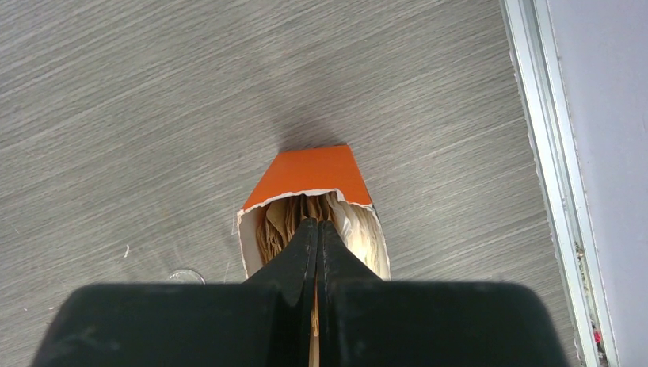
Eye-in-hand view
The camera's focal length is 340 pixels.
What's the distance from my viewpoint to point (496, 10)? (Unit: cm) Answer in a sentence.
Point (496, 10) sits about 23.5 centimeters away.
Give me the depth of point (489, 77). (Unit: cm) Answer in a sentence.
Point (489, 77) sits about 24.6 centimeters away.
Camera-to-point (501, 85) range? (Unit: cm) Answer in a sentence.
Point (501, 85) sits about 24.8 centimeters away.
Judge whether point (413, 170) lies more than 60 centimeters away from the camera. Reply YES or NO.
NO
